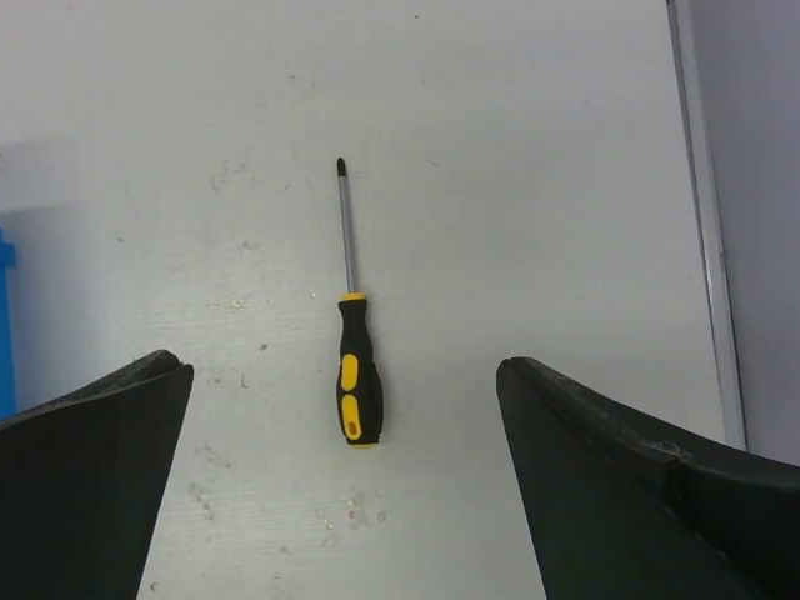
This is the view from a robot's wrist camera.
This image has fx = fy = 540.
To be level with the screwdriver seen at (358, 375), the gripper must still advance 10.8 centimeters.
